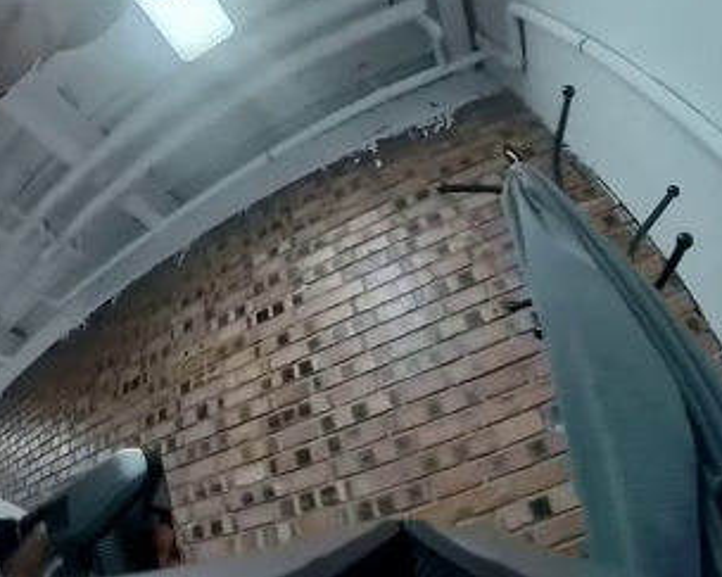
- Could you estimate how far the surface at (x=91, y=245) is from the camera?
[A] 3.6 metres
[B] 0.4 metres
[C] 0.8 metres
[D] 1.7 metres
- D
- Could you estimate how far the surface at (x=279, y=269) is from the camera?
[A] 1.2 metres
[B] 4.9 metres
[C] 2.4 metres
[D] 0.6 metres
- A
- Could you estimate how far the surface at (x=191, y=340) is from the camera?
[A] 0.8 metres
[B] 1.2 metres
- B
- Could you estimate how far the surface at (x=153, y=362) is from the camera?
[A] 0.8 metres
[B] 1.3 metres
- B
- Could you estimate how far the surface at (x=108, y=449) is from the camera?
[A] 0.4 metres
[B] 0.6 metres
[C] 0.2 metres
[D] 1.1 metres
- D
- Could you estimate how far the surface at (x=193, y=167) is from the camera?
[A] 0.7 metres
[B] 1.7 metres
[C] 2.7 metres
[D] 1.1 metres
- B
